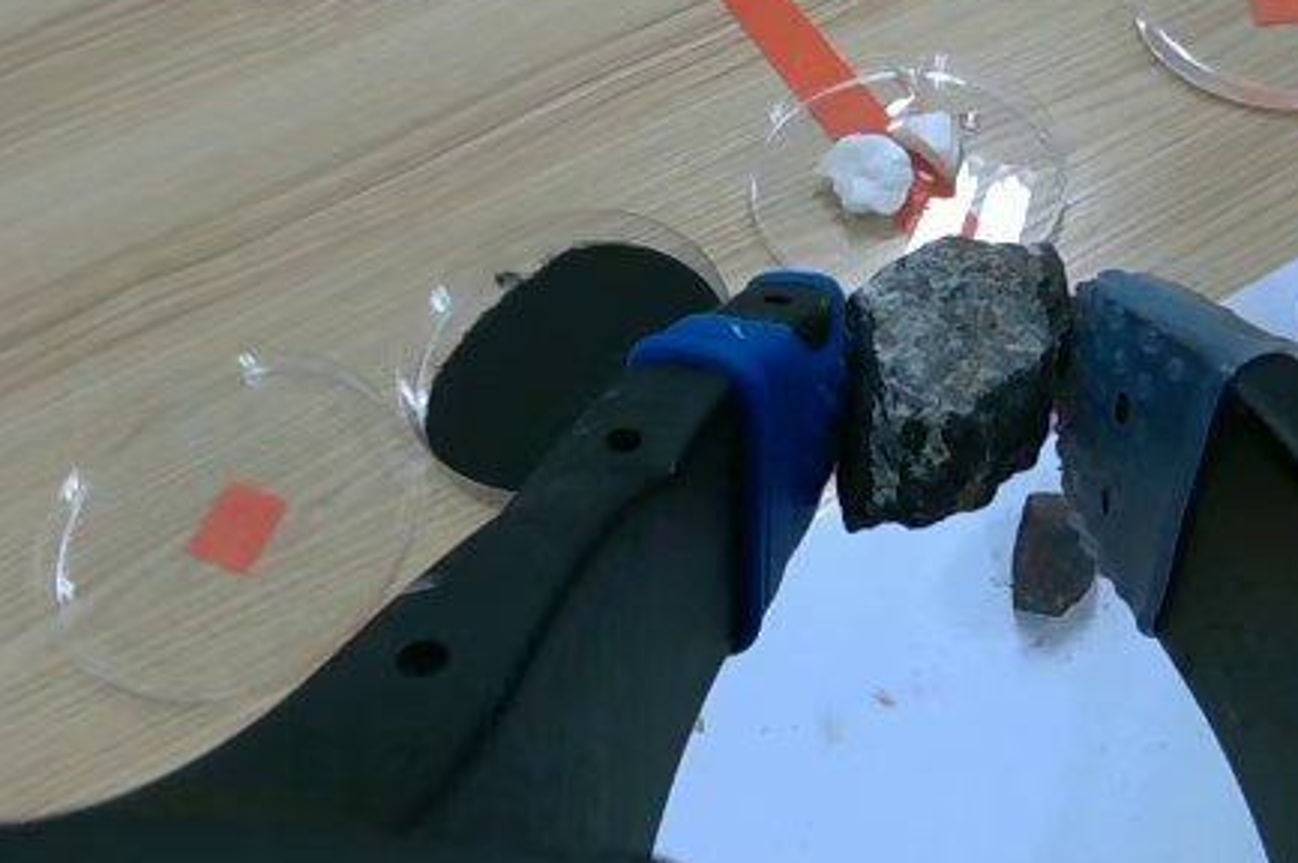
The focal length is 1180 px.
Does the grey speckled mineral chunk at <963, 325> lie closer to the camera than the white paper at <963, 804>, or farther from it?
closer
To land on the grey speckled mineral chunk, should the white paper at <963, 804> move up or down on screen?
up
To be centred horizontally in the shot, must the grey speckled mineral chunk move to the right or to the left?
left
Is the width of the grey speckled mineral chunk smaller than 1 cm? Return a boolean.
false
